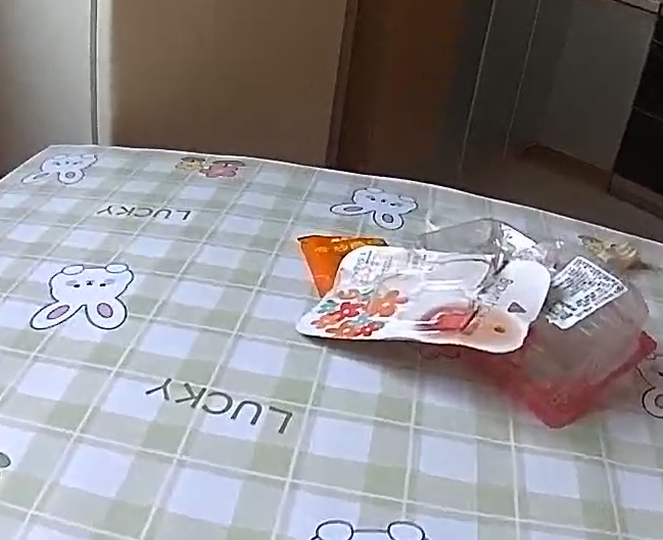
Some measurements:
1. Camera distance of the point at (x=390, y=47)? Tell me briefly.
That's 44.6 inches.
2. How far does the point at (x=604, y=324) lie from the point of view of this shot? Tell me briefly.
The point at (x=604, y=324) sits about 16.2 inches away.
3. The point at (x=526, y=173) is less than 150 inches from camera, true?
yes
4. Work out whether the point at (x=636, y=121) or the point at (x=122, y=416) is the more distant one. Tell me briefly.
It's the point at (x=636, y=121).
5. Find the distance between the point at (x=604, y=324) and the point at (x=122, y=416). Tell me briefly.
The distance is about 12.9 inches.
6. Tell me if the point at (x=371, y=279) is nearer to the camera than 41 inches.
yes
